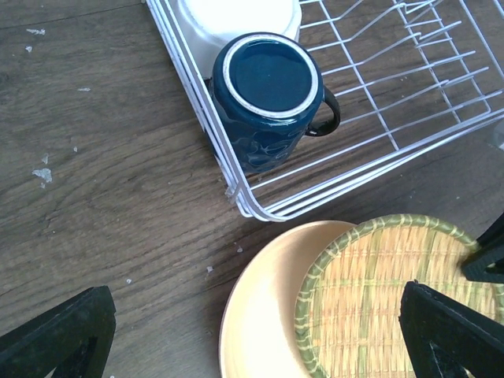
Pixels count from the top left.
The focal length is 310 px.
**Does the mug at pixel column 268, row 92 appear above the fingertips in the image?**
Yes.

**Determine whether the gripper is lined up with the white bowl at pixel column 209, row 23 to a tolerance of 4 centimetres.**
No

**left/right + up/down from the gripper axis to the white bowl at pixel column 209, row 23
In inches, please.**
It's 1.6 inches left and 3.6 inches up.

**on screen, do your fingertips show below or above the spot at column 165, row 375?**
In the image, the fingertips are above the spot at column 165, row 375.

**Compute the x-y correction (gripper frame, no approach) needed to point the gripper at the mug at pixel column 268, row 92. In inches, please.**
It's 0.4 inches right and 1.7 inches up in the gripper's frame.

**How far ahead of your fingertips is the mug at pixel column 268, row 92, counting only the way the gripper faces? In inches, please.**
Approximately 6.1 inches.

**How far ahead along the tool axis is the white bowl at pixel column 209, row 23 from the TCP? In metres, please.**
0.232 metres or so.

